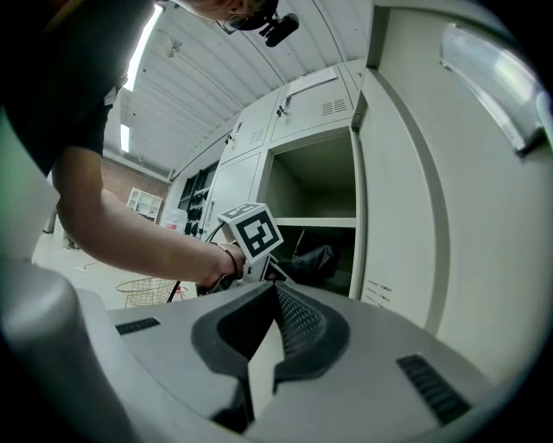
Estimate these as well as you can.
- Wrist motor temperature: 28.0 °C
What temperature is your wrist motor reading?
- My wrist motor is reading 28.0 °C.
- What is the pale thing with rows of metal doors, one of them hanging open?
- It is a metal locker cabinet.
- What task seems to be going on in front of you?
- A person seems to be reaching into an open compartment to put in or take out a dark item.
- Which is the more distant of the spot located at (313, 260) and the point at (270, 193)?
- The point at (270, 193) is more distant.
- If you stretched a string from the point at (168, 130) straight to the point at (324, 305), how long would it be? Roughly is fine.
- I'd say 342 cm.
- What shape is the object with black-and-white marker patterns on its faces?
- Roughly a cube.
